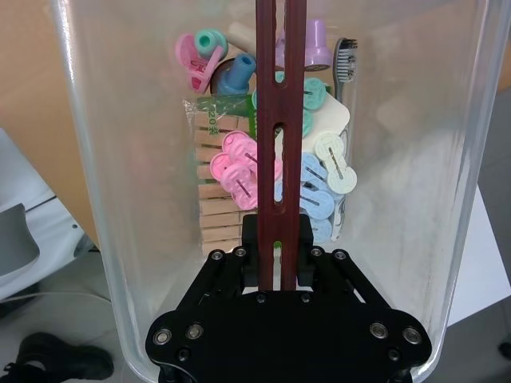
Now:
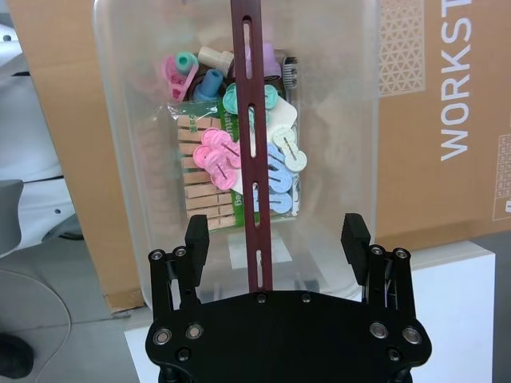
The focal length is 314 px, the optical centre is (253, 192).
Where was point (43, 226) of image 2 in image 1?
[70, 242]
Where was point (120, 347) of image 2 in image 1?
hidden
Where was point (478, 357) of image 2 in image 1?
[479, 238]
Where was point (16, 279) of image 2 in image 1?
[72, 298]
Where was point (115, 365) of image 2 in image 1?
hidden
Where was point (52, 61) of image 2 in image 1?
[2, 91]
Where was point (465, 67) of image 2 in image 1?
out of view
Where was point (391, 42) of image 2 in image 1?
out of view
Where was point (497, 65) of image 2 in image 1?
out of view
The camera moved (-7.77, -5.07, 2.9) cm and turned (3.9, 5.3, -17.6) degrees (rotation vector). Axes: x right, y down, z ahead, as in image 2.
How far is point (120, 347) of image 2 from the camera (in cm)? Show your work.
Same point in image 1: hidden, so can't triangulate
Depth by eye ≈ 101.0 cm
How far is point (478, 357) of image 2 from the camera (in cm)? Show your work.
Same point in image 1: (479, 238)
Lens distortion: small
Corrected for the turn = (479, 238) rotated by (-3.9, -5.3, 17.6) degrees = (416, 316)
Disparity in x = 416 - 478 = -62 px
Pixels from centre = 416 - 253 = 163 px
Depth = (focal length × move right - pixels from centre × move ahead) / disparity = (314 × (-7.77) - 163 × 2.9) / (-62) = (-2439.78 - 472.7) / (-62) = -2912.48 / (-62) = 47.0 cm
